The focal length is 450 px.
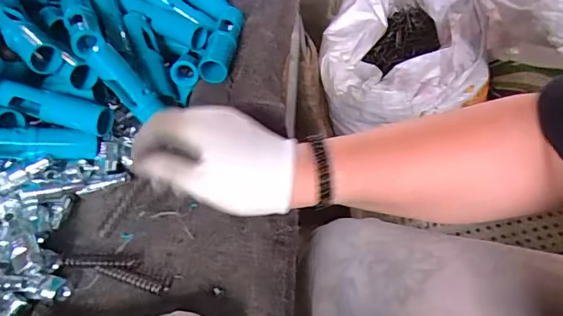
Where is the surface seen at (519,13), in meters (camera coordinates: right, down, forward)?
(0.366, -0.222, 0.674)

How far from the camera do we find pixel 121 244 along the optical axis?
41.7 centimetres

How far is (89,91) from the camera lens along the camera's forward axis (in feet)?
1.550

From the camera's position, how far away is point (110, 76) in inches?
17.60

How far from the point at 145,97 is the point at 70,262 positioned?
16.7cm

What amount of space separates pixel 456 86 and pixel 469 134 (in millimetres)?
515

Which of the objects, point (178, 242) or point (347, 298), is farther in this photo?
point (347, 298)

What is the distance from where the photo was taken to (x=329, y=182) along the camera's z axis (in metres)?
0.334

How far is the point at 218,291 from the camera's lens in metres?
0.345

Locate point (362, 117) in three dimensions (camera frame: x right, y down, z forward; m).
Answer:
(0.142, -0.070, 0.779)

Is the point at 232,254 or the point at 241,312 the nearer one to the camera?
the point at 241,312

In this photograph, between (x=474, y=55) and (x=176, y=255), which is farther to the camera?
(x=474, y=55)

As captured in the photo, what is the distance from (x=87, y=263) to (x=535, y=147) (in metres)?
0.378

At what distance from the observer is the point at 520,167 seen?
13.07 inches

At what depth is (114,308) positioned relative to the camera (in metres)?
0.367

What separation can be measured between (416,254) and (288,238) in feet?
0.497

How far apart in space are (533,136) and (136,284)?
33.0cm

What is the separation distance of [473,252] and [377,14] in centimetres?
63.3

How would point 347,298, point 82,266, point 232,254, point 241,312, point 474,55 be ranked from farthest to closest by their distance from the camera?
point 474,55
point 347,298
point 82,266
point 232,254
point 241,312

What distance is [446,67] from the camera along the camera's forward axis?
77.6 centimetres

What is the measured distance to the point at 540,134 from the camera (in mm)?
326

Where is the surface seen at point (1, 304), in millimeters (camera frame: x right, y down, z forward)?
(-230, 121, 387)

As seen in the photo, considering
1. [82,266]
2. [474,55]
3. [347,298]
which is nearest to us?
[82,266]
